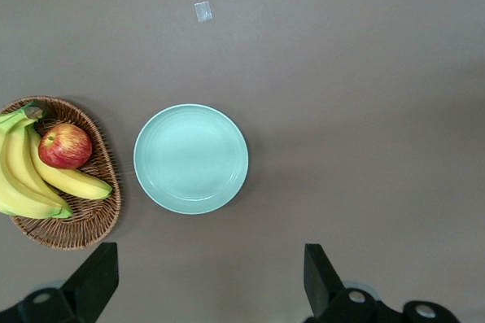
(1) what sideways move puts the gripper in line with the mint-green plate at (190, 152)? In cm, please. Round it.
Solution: left by 6 cm
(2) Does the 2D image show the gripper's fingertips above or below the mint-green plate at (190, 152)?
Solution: below
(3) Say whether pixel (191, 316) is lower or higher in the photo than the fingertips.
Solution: lower
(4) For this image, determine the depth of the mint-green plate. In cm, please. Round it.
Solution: 56 cm
